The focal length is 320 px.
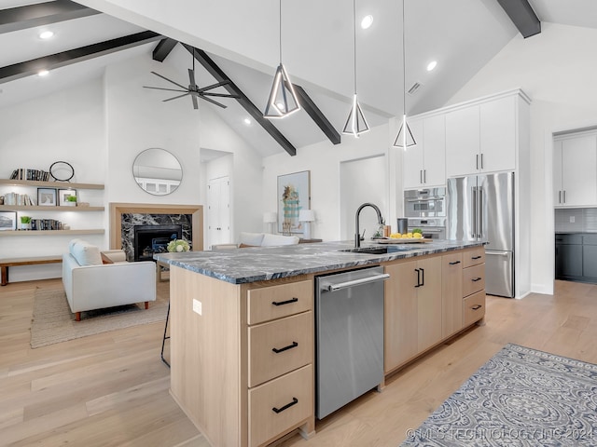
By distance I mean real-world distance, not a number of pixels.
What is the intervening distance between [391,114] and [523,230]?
8.69 ft

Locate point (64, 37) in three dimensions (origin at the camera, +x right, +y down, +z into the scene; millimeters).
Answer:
(-3145, -2505, 4293)

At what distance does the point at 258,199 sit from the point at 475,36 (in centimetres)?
596

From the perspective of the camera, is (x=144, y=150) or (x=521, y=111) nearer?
(x=521, y=111)

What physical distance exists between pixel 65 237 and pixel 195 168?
9.39 ft

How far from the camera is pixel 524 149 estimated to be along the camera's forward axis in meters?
4.43

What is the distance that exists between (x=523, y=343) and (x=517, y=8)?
13.6 ft

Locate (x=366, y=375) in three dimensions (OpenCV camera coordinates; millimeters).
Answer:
(395, 891, 1863)

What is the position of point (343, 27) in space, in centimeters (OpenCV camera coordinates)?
(52, -227, 368)

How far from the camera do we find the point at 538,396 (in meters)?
1.94

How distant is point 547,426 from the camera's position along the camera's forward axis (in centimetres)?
165

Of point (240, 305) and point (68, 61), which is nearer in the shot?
point (240, 305)

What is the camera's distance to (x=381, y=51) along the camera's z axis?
4.18m

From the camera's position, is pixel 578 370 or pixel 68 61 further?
pixel 68 61

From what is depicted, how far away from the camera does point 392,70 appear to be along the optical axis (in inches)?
177

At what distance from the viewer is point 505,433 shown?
5.28 feet

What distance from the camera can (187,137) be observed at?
7113 mm

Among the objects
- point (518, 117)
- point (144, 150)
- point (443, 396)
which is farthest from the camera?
point (144, 150)

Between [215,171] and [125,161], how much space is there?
3.16 metres

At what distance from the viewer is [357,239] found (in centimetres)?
260

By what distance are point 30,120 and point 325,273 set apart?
6876 mm

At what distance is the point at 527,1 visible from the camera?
4.14m

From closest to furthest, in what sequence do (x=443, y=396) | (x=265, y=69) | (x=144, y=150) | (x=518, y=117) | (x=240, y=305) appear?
(x=240, y=305) → (x=443, y=396) → (x=265, y=69) → (x=518, y=117) → (x=144, y=150)
